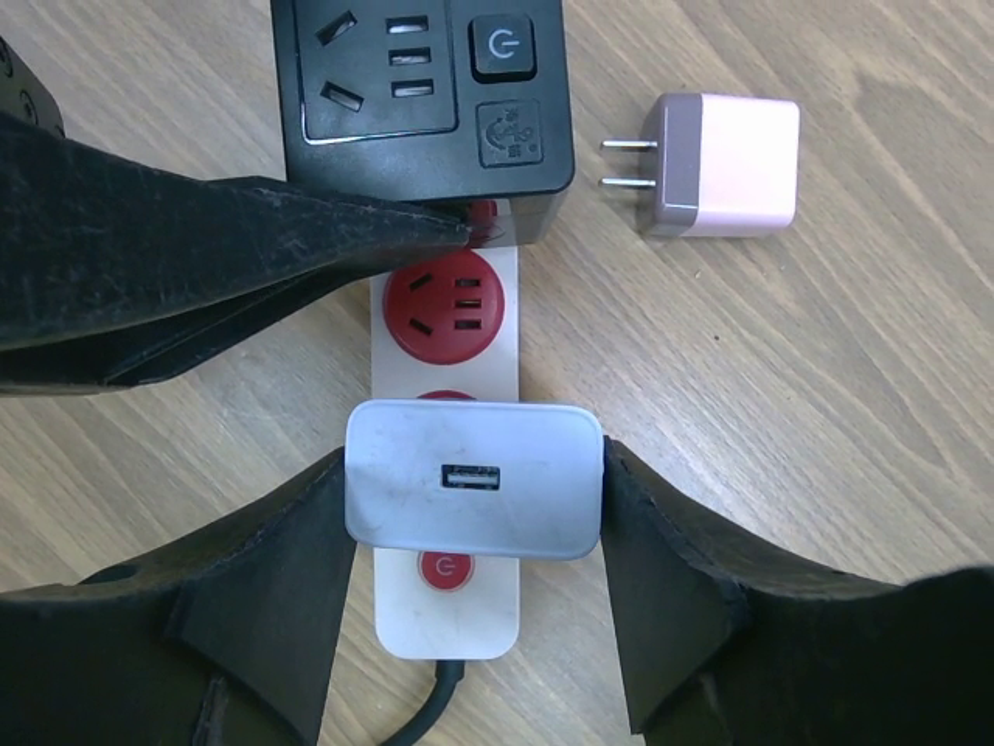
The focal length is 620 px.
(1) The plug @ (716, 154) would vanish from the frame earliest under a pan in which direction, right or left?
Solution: left
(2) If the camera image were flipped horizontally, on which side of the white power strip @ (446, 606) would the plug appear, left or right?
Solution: left
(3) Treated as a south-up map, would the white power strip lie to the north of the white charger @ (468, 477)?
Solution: yes
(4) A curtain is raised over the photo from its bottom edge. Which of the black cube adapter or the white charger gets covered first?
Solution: the white charger
